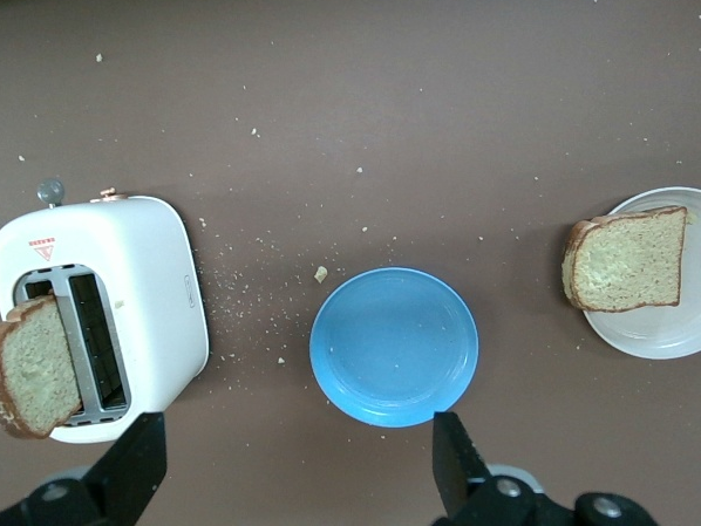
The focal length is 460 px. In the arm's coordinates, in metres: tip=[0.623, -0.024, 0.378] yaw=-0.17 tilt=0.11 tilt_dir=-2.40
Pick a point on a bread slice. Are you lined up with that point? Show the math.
Bread slice: at (27, 374)
Spot straight below the gripper: (342, 246)
Gap right in the image ≈ -0.245 m
Gap up in the image ≈ -0.065 m
Image right, in the arm's axes = (cos(yaw), sin(yaw)) = (cos(-0.17), sin(-0.17)) = (0.986, -0.169)
Image up, in the arm's axes = (-sin(yaw), cos(yaw)) = (0.169, 0.986)
Move = gap right × image right + gap up × image up = -0.245 × (0.986, -0.169) + (-0.065) × (0.169, 0.986) = (-0.253, -0.023) m
New position = tip + move = (0.623, -0.024) + (-0.253, -0.023) = (0.370, -0.047) m
Distance to move = √((-0.253)² + (-0.023)²) = 0.254 m
Lined up (within 0.02 m)? 0.254 ≥ 0.02, so no
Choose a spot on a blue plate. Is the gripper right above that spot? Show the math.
Blue plate: at (394, 349)
Spot straight below the gripper: (342, 246)
Gap right in the image ≈ 0.061 m
Gap up in the image ≈ -0.127 m
Image right, in the arm's axes = (cos(yaw), sin(yaw)) = (cos(-0.17), sin(-0.17)) = (0.986, -0.169)
Image up, in the arm's axes = (-sin(yaw), cos(yaw)) = (0.169, 0.986)
Move = gap right × image right + gap up × image up = 0.061 × (0.986, -0.169) + (-0.127) × (0.169, 0.986) = (0.039, -0.136) m
New position = tip + move = (0.623, -0.024) + (0.039, -0.136) = (0.662, -0.160) m
Distance to move = √(0.039² + (-0.136)²) = 0.141 m
Lined up (within 0.02 m)? 0.141 ≥ 0.02, so no
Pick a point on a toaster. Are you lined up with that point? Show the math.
Toaster: at (113, 257)
Spot straight below the gripper: (342, 246)
Gap right in the image ≈ -0.193 m
Gap up in the image ≈ 0.020 m (measured in the arm's xy plane; from this camera angle, the point appears below the landing spot)
Image right, in the arm's axes = (cos(yaw), sin(yaw)) = (cos(-0.17), sin(-0.17)) = (0.986, -0.169)
Image up, in the arm's axes = (-sin(yaw), cos(yaw)) = (0.169, 0.986)
Move = gap right × image right + gap up × image up = -0.193 × (0.986, -0.169) + 0.020 × (0.169, 0.986) = (-0.187, 0.052) m
New position = tip + move = (0.623, -0.024) + (-0.187, 0.052) = (0.436, 0.028) m
Distance to move = √((-0.187)² + 0.052²) = 0.194 m
Lined up (within 0.02 m)? 0.194 ≥ 0.02, so no
